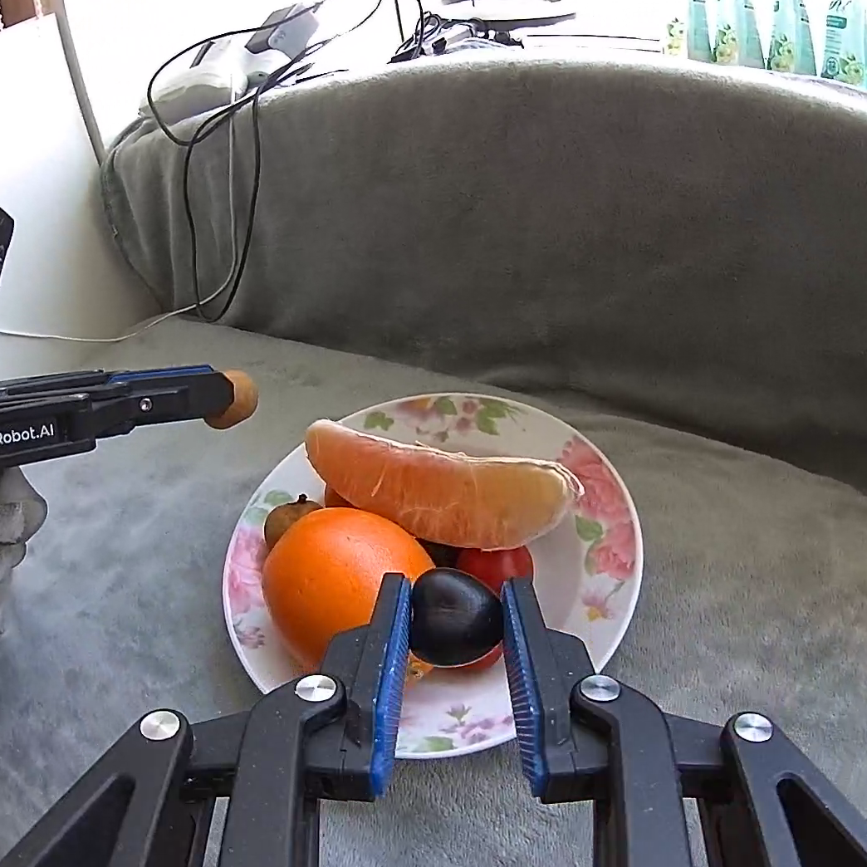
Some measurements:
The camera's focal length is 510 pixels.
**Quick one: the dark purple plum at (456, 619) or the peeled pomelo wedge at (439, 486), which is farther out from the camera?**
the peeled pomelo wedge

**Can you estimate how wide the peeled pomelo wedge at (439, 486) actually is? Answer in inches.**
1.4 inches

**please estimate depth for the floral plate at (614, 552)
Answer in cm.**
19.6 centimeters

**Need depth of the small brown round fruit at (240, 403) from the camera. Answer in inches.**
8.0 inches

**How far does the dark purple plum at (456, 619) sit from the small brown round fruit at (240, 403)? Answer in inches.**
5.6 inches

